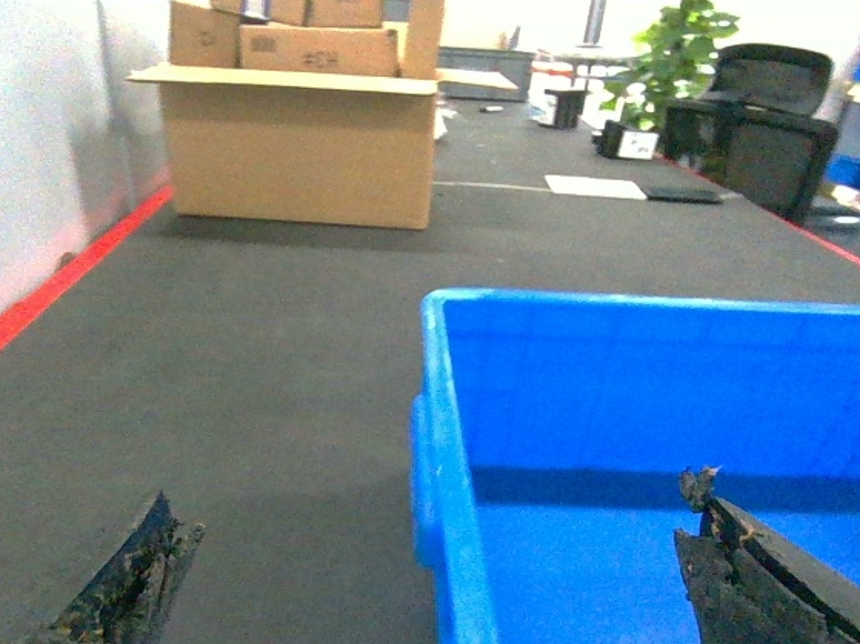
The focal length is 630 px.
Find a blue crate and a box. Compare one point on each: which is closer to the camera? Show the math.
Blue crate: pixel (563, 411), depth ≈ 51.5 cm
Box: pixel (273, 46), depth ≈ 105.7 cm
Compare the depths: 51.5 < 105.7
Closer: blue crate
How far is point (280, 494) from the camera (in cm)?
53.6
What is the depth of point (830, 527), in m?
0.502
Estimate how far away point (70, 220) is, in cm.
101.5
